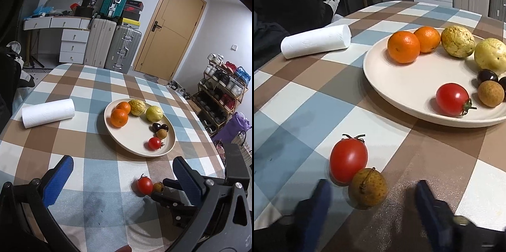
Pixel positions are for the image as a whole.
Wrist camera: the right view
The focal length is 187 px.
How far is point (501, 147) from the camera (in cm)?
14.5
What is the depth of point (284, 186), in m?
0.158
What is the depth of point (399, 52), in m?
0.213
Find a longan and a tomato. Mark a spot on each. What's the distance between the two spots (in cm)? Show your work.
Longan: pixel (367, 188), depth ≈ 12.0 cm
Tomato: pixel (348, 160), depth ≈ 13.5 cm
Gap in the image plane ≈ 2.2 cm
Depth gap = 13.5 - 12.0 = 1.5 cm
Straight-line distance = sqrt(gap in the image plane^2 + depth gap^2) = sqrt(2.2^2 + 1.5^2) = 2.7 cm
